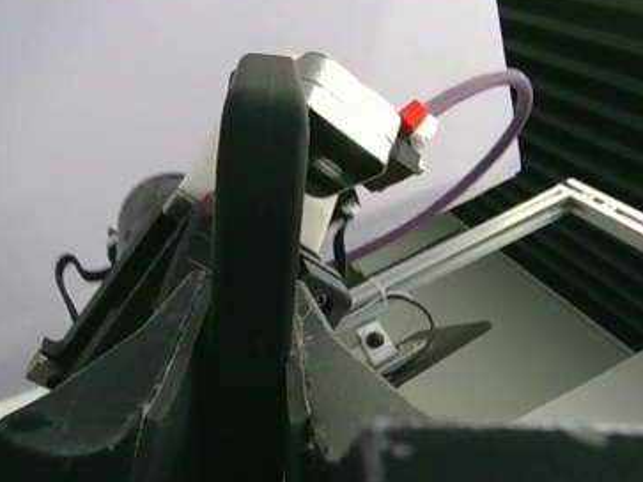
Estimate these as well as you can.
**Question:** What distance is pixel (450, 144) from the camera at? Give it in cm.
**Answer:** 104.5 centimetres

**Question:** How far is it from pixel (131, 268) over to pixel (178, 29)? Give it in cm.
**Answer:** 61.5 centimetres

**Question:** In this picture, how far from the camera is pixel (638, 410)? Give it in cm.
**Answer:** 283.3 centimetres

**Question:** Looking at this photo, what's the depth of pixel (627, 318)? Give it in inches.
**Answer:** 127.4 inches

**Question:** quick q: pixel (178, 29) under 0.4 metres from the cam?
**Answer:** Nope

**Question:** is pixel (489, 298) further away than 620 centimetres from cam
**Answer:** Nope

